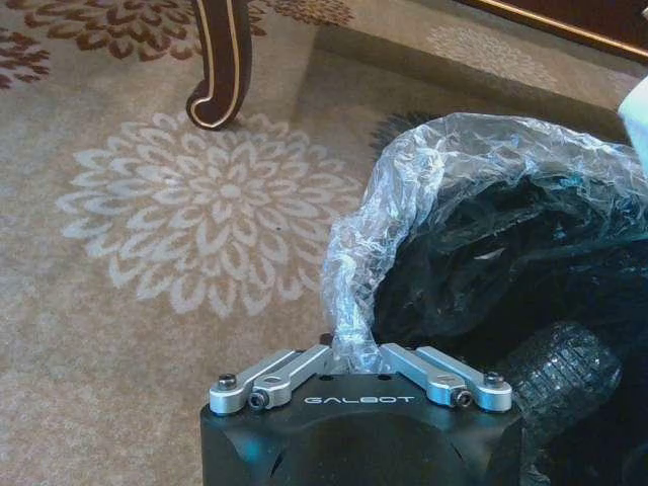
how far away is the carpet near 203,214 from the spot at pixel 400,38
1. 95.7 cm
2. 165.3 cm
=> 1
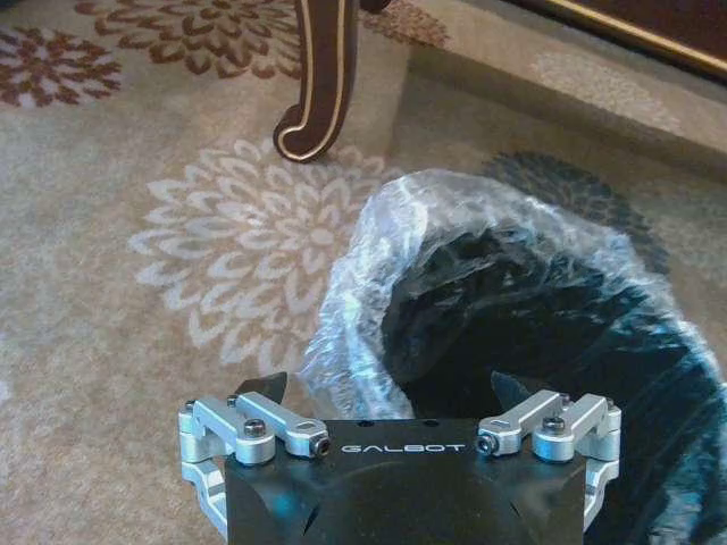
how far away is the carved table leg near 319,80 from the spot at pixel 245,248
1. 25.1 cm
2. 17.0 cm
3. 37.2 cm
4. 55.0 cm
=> 1
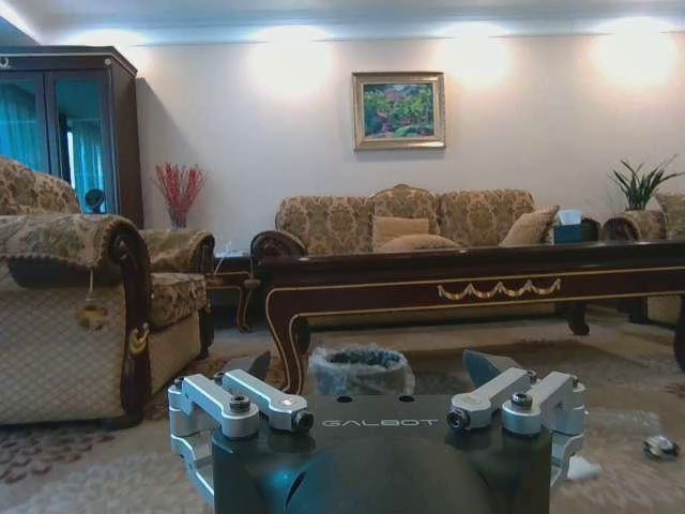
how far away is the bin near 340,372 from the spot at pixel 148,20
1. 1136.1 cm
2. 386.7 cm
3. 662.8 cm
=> 2
